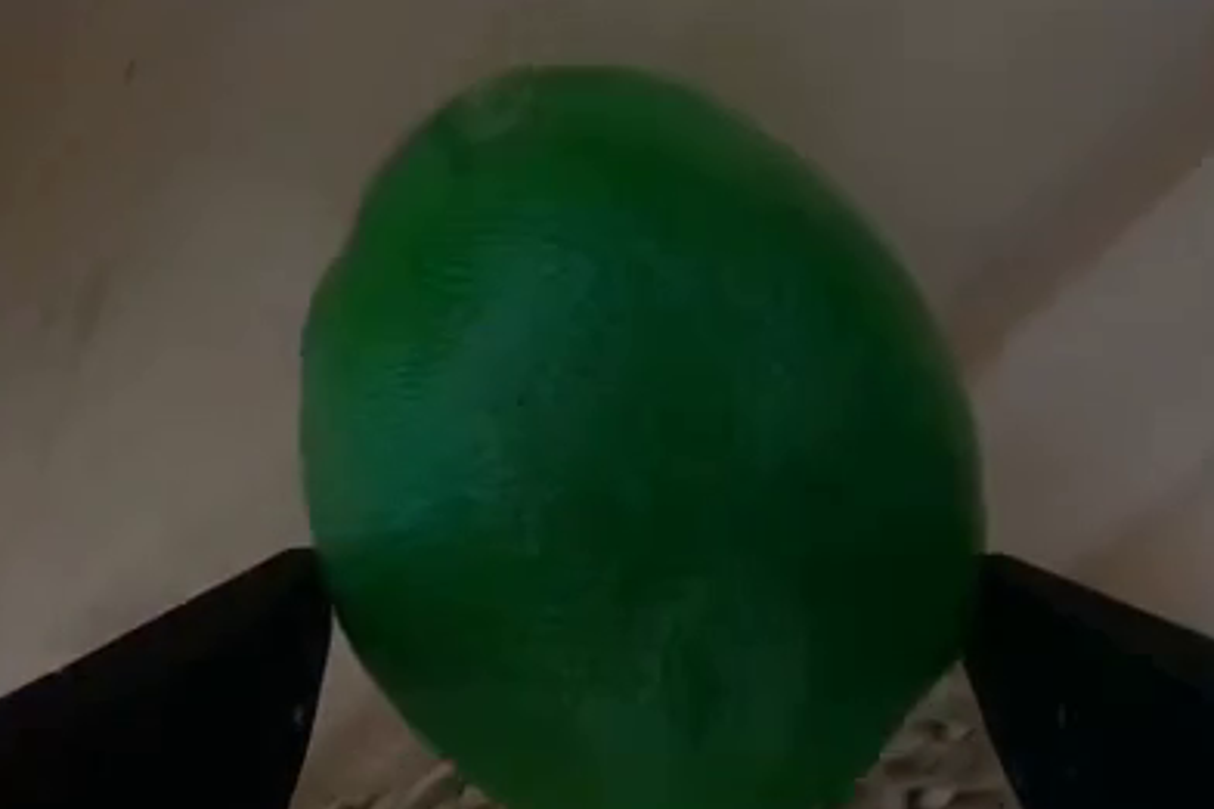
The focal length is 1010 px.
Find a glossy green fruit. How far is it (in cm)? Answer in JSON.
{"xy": [633, 494], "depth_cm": 8.8}
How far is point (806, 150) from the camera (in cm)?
12.6
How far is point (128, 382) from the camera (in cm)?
13.8
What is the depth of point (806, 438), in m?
0.09
